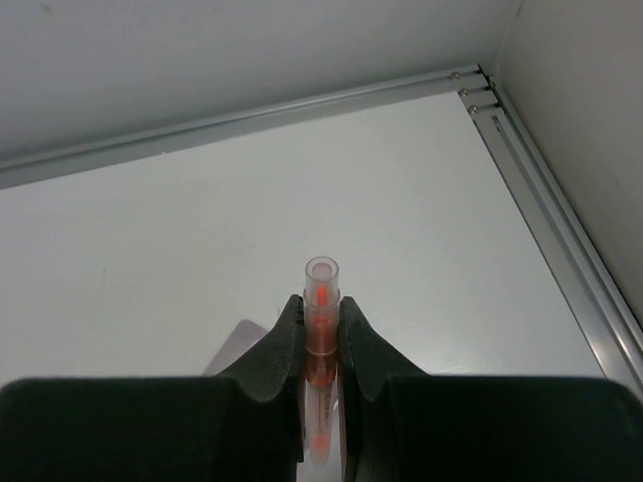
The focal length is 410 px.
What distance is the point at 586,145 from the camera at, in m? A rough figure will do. 0.44
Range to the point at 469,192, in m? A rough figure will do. 0.44
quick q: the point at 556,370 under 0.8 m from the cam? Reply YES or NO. YES
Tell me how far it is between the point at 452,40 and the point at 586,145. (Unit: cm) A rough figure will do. 21
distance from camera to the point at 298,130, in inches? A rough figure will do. 19
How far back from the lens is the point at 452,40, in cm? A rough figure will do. 51
